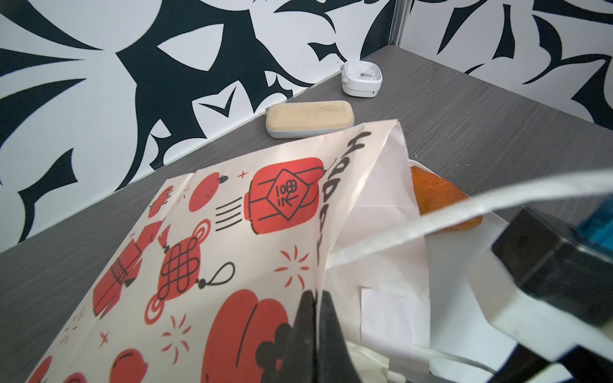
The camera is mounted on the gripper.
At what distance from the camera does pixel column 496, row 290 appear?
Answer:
91mm
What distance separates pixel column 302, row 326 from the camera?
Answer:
73mm
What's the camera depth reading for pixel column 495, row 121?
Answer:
450mm
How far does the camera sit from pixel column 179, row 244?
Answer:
171mm
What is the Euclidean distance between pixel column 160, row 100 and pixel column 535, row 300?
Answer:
506mm
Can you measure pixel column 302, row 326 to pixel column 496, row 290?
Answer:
84mm
